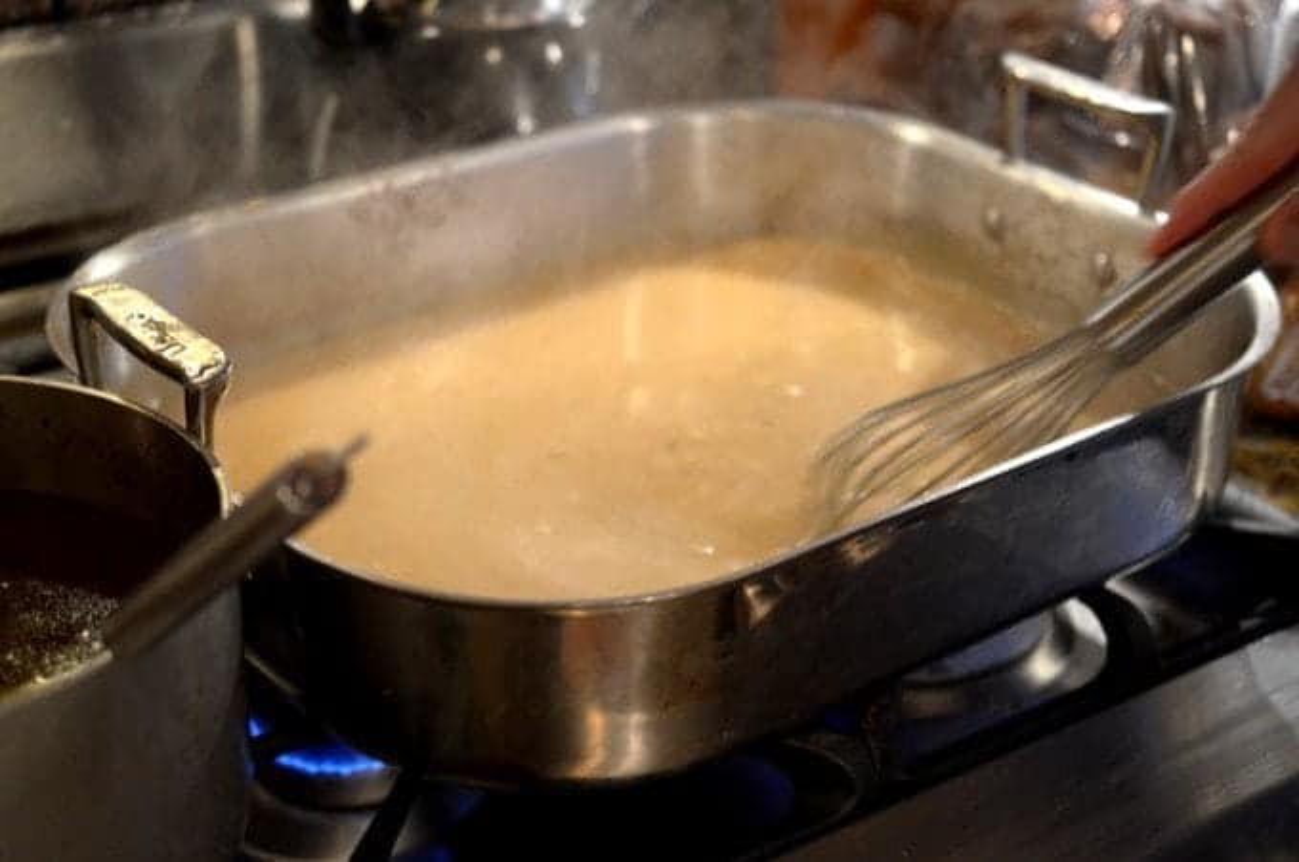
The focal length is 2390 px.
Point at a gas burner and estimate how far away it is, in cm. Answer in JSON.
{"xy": [994, 681], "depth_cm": 87.1}
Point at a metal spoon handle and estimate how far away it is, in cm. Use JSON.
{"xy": [226, 551], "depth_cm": 61.5}
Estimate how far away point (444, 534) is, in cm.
92.0
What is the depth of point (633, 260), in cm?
112.6
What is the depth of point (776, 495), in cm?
94.9
